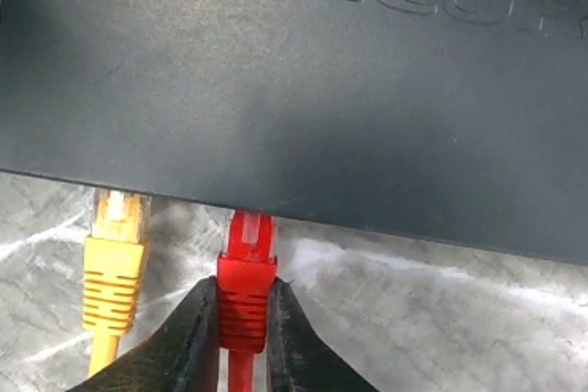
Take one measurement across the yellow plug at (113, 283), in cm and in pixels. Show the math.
Actual span ~ 1.2 cm
Edge pixels: (85, 282), (138, 284)
Apparent span = sqrt((138 - 85)**2 + (284 - 282)**2) = 53 px
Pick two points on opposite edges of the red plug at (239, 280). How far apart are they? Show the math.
Actual span ~ 1.2 cm
Edge pixels: (217, 277), (270, 286)
Apparent span = sqrt((270 - 217)**2 + (286 - 277)**2) = 54 px
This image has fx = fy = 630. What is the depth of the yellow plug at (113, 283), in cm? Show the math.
Depth = focal length * actual span / apparent span = 630 * 1.2 / 53 = 14.3 cm
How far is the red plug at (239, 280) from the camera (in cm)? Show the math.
Depth = focal length * actual span / apparent span = 630 * 1.2 / 54 = 14.0 cm
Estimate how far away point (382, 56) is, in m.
0.121
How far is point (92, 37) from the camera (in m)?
0.120
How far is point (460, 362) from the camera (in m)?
0.162
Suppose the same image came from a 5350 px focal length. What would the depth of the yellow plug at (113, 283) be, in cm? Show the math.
Depth = focal length * actual span / apparent span = 5350 * 1.2 / 53 = 121.1 cm
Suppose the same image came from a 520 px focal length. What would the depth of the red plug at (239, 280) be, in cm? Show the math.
Depth = focal length * actual span / apparent span = 520 * 1.2 / 54 = 11.6 cm
